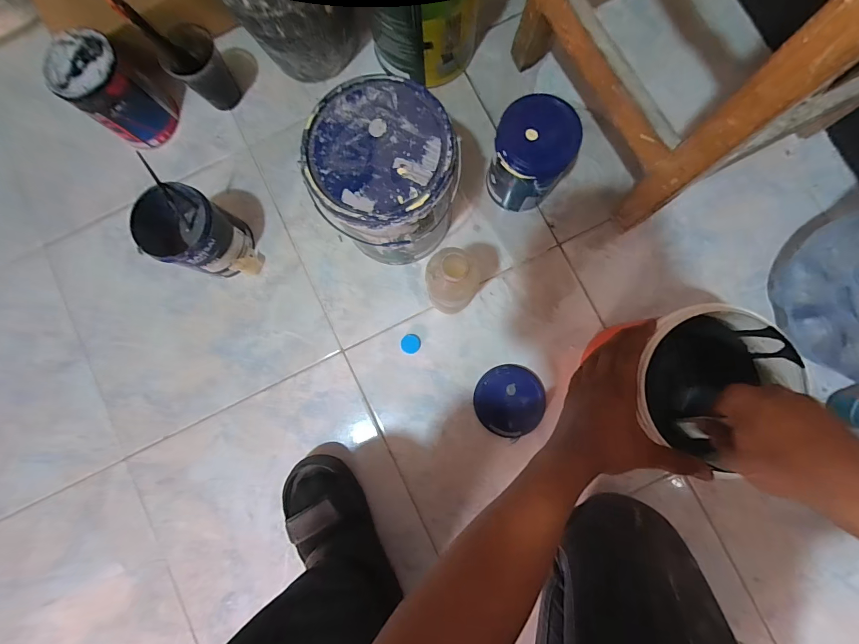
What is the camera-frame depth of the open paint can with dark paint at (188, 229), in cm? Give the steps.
Opposite edges: (129, 223), (263, 258)
Physical size across the view ≈ 21.1 cm
Size in pixels = sqrt((263 - 129)^2 + (258 - 223)^2) = 138 px
Focal length ≈ 370 px
Depth = focal length * physical size / size in pixels = 370 * 21.1 / 138 = 56.6 cm
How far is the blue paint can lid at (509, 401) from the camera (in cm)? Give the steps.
Opposite edges: (509, 363), (509, 438)
Physical size across the view ≈ 11.9 cm
Size in pixels = 438 - 363 = 75 px
Depth = focal length * physical size / size in pixels = 370 * 11.9 / 75 = 58.7 cm
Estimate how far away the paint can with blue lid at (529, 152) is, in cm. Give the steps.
Opposite edges: (529, 94), (528, 210)
Physical size across the view ≈ 17.4 cm
Size in pixels = sqrt((529 - 528)^2 + (210 - 94)^2) = 116 px
Depth = focal length * physical size / size in pixels = 370 * 17.4 / 116 = 55.5 cm
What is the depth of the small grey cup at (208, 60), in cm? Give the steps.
Opposite edges: (166, 36), (242, 91)
Physical size across the view ≈ 15.3 cm
Size in pixels = sqrt((242 - 166)^2 + (91 - 36)^2) = 94 px
Depth = focal length * physical size / size in pixels = 370 * 15.3 / 94 = 60.2 cm
